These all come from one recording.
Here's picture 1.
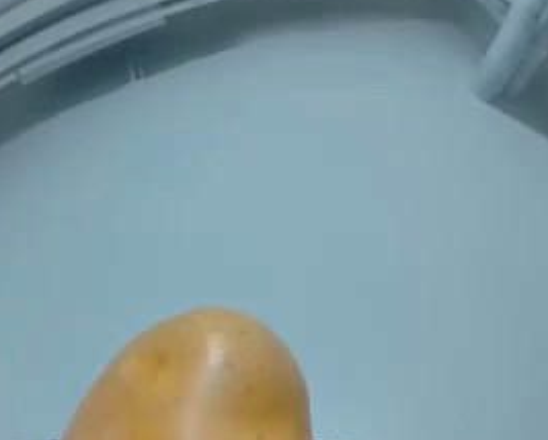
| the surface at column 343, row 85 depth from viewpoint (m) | 1.47 |
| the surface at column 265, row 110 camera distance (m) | 1.39 |
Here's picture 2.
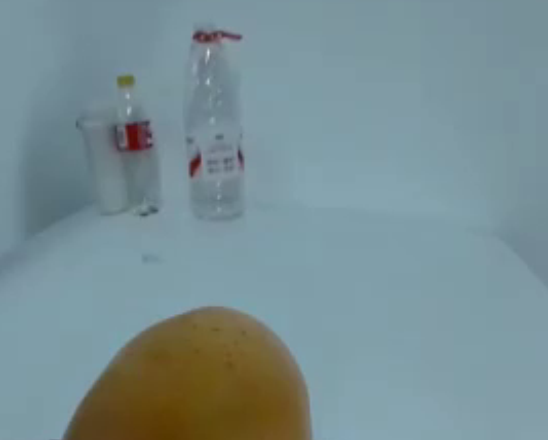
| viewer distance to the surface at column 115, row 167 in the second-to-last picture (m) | 1.24 |
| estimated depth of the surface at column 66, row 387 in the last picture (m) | 0.18 |
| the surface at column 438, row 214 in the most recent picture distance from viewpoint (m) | 0.55 |
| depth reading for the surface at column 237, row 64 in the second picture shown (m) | 0.49 |
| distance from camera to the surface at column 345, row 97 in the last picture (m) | 0.51 |
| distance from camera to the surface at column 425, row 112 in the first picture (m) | 1.42 |
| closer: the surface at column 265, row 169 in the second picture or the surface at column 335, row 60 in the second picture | surface at column 335, row 60 in the second picture |
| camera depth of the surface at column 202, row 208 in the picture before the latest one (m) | 1.15 |
